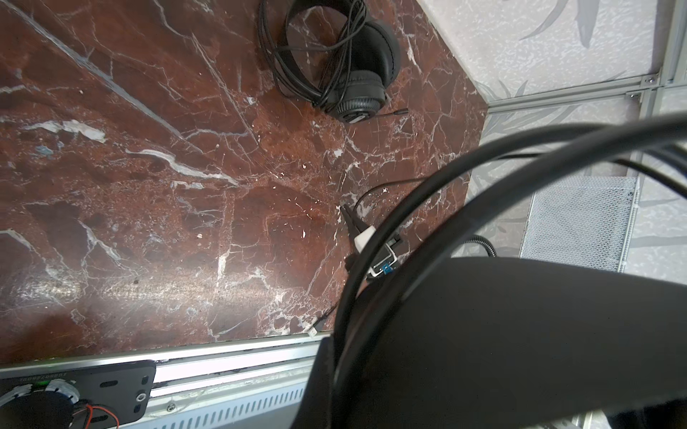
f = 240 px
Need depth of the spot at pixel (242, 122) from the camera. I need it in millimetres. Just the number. 350
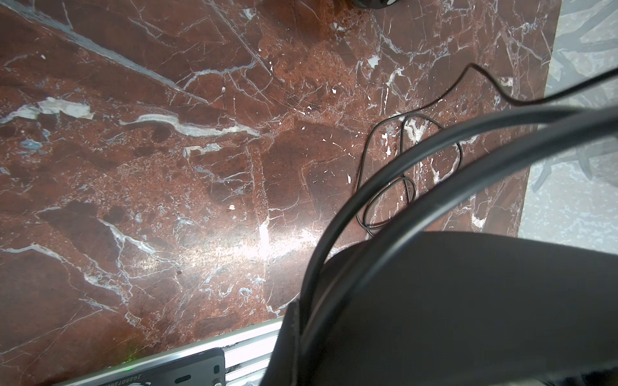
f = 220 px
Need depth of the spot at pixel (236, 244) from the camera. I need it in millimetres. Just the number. 260
